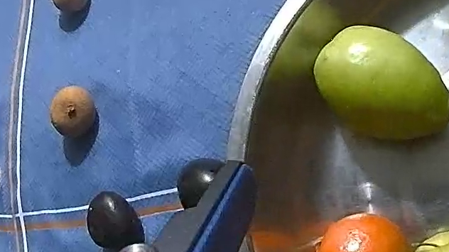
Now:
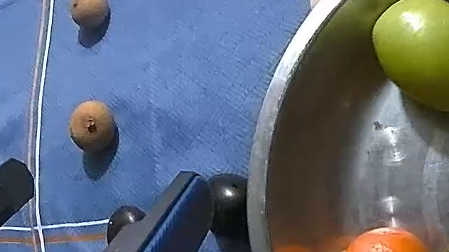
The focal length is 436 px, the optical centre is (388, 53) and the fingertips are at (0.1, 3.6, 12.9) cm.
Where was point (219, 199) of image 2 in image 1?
[199, 184]
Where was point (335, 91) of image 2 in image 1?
[312, 78]
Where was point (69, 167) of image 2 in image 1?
[50, 152]
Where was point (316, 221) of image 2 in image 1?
[293, 206]
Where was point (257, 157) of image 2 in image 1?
[235, 142]
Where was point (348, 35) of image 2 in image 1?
[325, 24]
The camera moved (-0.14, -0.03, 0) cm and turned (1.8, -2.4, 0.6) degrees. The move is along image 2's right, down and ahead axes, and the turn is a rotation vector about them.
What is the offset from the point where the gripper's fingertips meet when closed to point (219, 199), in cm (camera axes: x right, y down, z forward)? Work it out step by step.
Same point in image 1: (199, 184)
Lens distortion: too large to triangulate
Depth ≈ 15.8 cm
Right of the camera ≈ -6.7 cm
Down from the camera ≈ 5.9 cm
From the fingertips = (right, down, depth) - fingertips = (-6.7, 5.9, 15.8) - (0.1, 3.6, 12.9) = (-6.8, 2.3, 2.9) cm
Would the fingertips close on that exact spot? no
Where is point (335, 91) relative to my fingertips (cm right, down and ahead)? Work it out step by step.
Same point in image 1: (312, 78)
Lens distortion: small
With the camera's turn undone = (312, 78) rotated by (-1.8, 2.4, -0.6) degrees = (331, 92)
Parallax in x = 331 - 335 = -4 px, too small to triangulate
Depth ≈ 17.6 cm
Right of the camera = (x - centre x) * depth / focal length = (335 - 388) * 17.6 / 436 = -2.1 cm
Down from the camera = (y - centre y) * depth / focal length = (91 - 53) * 17.6 / 436 = 1.5 cm
From the fingertips = (right, down, depth) - fingertips = (-2.1, 1.5, 17.6) - (0.1, 3.6, 12.9) = (-2.2, -2.1, 4.7) cm
Would the fingertips close on that exact spot? no
